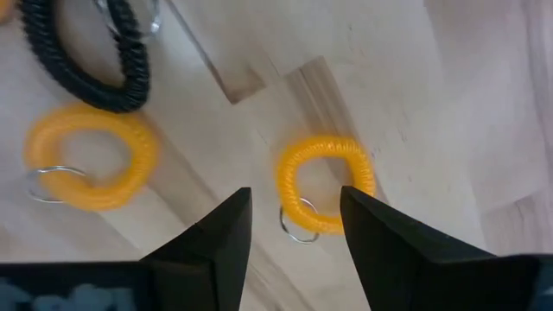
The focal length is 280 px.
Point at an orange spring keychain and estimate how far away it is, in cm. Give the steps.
Location: (78, 117)
Opposite edges: (26, 144), (151, 171)
Size in pixels = √((151 - 26)² + (171 - 144)²) = 128 px
Actual size ≈ 5.4 cm
Depth = focal length × actual size / size in pixels = 280 × 5.4 / 128 = 11.8 cm
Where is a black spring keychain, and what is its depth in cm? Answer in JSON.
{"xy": [119, 99], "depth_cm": 10.9}
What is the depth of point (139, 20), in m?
0.105
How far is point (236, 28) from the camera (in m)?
0.109
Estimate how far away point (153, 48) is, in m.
0.109
